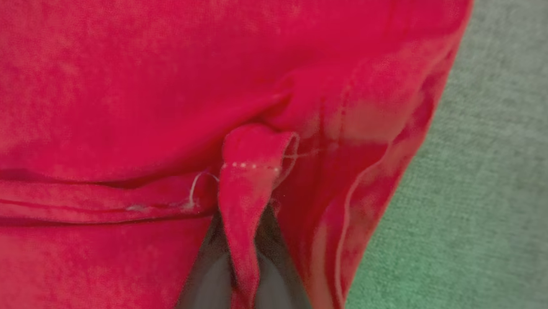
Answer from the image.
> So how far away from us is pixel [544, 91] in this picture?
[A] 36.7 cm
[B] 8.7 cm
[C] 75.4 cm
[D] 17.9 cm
B
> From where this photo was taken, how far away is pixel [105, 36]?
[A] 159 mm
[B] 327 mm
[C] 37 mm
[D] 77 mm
D
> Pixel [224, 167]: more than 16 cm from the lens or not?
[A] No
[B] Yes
A
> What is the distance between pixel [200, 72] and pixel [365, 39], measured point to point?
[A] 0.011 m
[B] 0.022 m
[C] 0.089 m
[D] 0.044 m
D
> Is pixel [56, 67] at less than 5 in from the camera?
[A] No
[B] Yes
B
